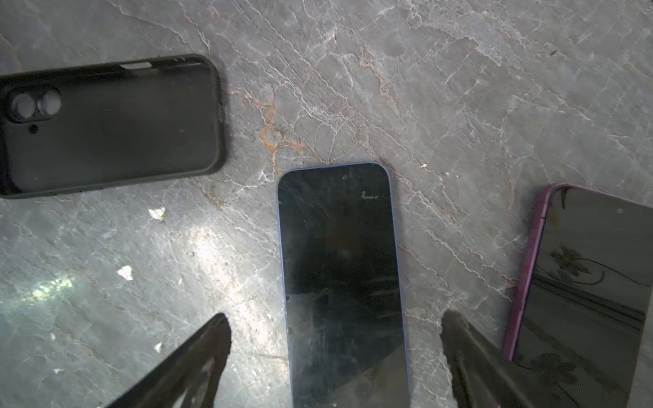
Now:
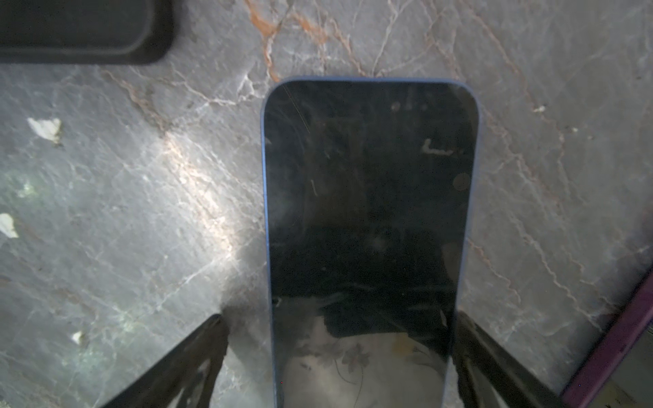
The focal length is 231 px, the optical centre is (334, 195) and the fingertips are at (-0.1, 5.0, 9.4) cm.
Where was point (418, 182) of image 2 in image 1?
[362, 214]
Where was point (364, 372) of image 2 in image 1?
[347, 341]
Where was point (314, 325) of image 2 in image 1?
[312, 312]
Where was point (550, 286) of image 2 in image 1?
[464, 271]
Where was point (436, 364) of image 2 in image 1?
[396, 335]
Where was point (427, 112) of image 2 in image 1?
[361, 177]
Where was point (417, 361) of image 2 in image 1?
[382, 334]
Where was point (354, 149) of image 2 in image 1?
[325, 201]
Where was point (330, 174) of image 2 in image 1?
[314, 216]
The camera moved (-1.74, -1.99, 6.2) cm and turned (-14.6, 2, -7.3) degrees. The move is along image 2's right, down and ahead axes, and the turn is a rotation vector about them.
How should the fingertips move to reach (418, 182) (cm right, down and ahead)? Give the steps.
In image 1: (362, 214)
Lens distortion: small
Without the rotation = (362, 214) rotated by (14.6, -2, 7.3) degrees = (355, 158)
Parallax in x = 355 - 418 = -63 px
Pixels from centre = 355 - 334 = 21 px
Depth = (focal length * move right - pixels from centre * move ahead) / parallax = (231 * (-1.74) - 21 * 6.2) / (-63) = (-401.94 - 130.2) / (-63) = -532.14 / (-63) = 8.4 cm
Right of the camera = (x - centre x) * depth / focal length = (418 - 334) * 8.4 / 231 = 3.1 cm
Down from the camera = (y - centre y) * depth / focal length = (182 - 195) * 8.4 / 231 = -0.5 cm
From the fingertips = (right, down, depth) - fingertips = (3.1, -0.5, 8.4) - (-0.1, 5.0, 9.4) = (3.2, -5.5, -1.0) cm
Between the fingers? no
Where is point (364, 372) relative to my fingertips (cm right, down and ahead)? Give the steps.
In image 1: (347, 341)
Lens distortion: small
Without the rotation = (347, 341) rotated by (14.6, -2, 7.3) degrees = (325, 269)
Parallax in y = 269 - 372 = -103 px
Pixels from centre = 269 - 195 = 74 px
Depth = (focal length * move down - pixels from centre * move ahead) / parallax = (231 * (-1.99) - 74 * 6.2) / (-103) = (-459.69 - 458.8) / (-103) = -918.49 / (-103) = 8.9 cm
Right of the camera ≈ 1.1 cm
Down from the camera ≈ 6.4 cm
From the fingertips = (right, down, depth) - fingertips = (1.1, 6.4, 8.9) - (-0.1, 5.0, 9.4) = (1.2, 1.4, -0.5) cm
Between the fingers? yes
